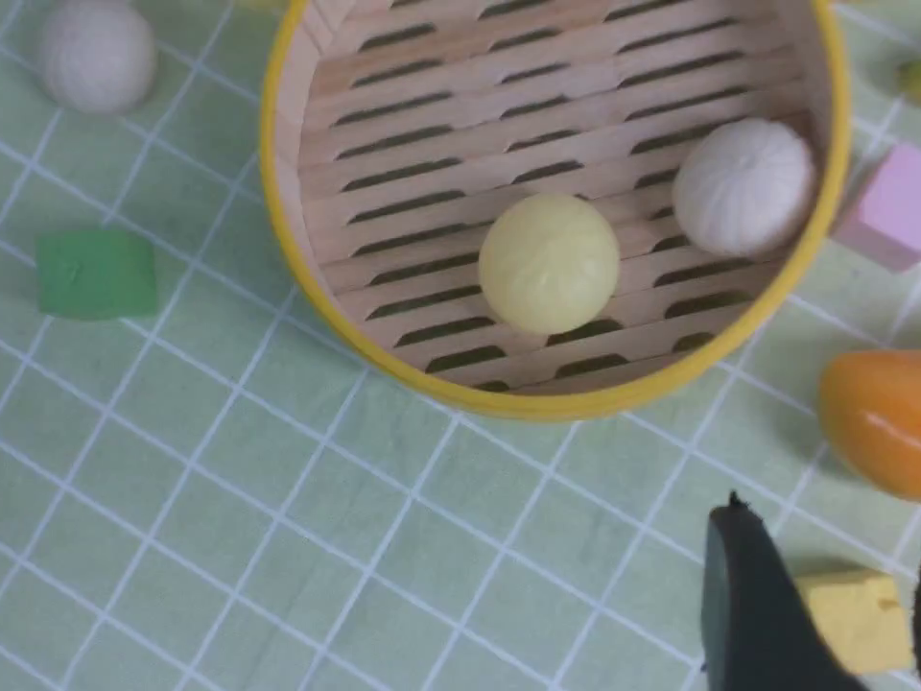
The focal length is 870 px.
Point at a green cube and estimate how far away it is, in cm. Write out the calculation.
Pixel: (92, 262)
Edge pixels: (94, 229), (99, 318)
Apparent size = sqrt((99 - 94)^2 + (318 - 229)^2) = 89 px
Real size: about 4.0 cm
Depth = focal length * real size / apparent size = 870 * 4.0 / 89 = 39.1 cm
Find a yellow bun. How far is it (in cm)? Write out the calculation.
Pixel: (549, 257)
Edge pixels: (549, 194), (549, 334)
Apparent size = 334 - 194 = 140 px
Real size: about 5.6 cm
Depth = focal length * real size / apparent size = 870 * 5.6 / 140 = 34.8 cm
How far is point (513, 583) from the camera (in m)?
0.39
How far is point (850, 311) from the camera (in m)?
0.38
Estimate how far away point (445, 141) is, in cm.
38.2
